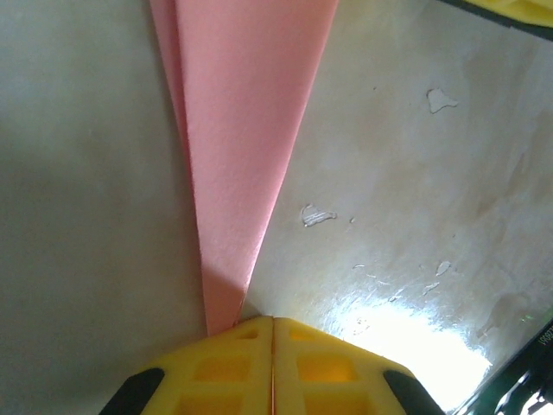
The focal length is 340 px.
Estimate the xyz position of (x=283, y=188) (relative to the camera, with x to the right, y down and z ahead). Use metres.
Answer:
(0.003, -0.005, 0.079)

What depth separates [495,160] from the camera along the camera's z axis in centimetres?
13.3

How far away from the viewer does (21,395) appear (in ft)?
0.204

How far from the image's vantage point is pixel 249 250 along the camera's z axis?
0.263 feet

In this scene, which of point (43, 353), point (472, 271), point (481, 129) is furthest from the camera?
point (472, 271)

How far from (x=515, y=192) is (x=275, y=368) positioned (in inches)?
5.80

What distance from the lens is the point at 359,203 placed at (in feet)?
0.316

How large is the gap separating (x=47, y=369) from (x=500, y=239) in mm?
186

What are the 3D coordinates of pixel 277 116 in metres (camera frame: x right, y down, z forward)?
(0.001, -0.020, 0.072)

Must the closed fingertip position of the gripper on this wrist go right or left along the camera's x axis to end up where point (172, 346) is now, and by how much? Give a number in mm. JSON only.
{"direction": "left", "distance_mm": 23}

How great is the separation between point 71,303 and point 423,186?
0.338ft

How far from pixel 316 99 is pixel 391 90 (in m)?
0.025

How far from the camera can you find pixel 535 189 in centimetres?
16.6

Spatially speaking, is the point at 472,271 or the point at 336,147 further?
the point at 472,271

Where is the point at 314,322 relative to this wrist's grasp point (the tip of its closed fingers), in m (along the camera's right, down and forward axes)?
(0.013, 0.000, 0.010)

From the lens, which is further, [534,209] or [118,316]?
[534,209]

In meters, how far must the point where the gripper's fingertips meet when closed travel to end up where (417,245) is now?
0.063

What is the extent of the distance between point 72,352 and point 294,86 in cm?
6.9

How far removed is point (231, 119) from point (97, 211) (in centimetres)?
3.0

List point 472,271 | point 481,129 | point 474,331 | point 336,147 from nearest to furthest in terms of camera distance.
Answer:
point 336,147 < point 481,129 < point 472,271 < point 474,331

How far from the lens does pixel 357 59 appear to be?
0.256 feet

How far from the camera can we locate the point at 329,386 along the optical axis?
59 mm

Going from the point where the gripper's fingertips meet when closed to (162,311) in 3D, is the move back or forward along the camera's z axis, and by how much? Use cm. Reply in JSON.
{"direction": "back", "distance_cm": 2.1}

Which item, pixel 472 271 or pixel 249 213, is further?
pixel 472 271

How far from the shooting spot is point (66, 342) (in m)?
0.063

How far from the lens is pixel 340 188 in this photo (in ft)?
0.295

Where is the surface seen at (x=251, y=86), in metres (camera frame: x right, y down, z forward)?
(-0.004, -0.024, 0.066)
